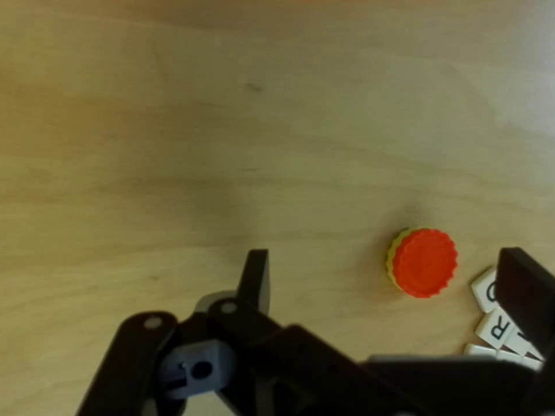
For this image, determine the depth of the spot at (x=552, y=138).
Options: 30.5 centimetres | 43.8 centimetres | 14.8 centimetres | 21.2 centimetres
21.2 centimetres
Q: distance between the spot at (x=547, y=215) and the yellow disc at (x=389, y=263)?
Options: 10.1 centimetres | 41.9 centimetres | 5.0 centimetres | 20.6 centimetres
10.1 centimetres
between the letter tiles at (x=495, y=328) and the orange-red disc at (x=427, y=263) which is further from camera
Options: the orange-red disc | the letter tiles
the letter tiles
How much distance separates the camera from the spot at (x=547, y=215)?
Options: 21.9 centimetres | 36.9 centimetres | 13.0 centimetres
21.9 centimetres
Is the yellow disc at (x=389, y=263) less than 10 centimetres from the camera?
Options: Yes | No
No
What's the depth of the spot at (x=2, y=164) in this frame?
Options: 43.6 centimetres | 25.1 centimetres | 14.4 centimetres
14.4 centimetres
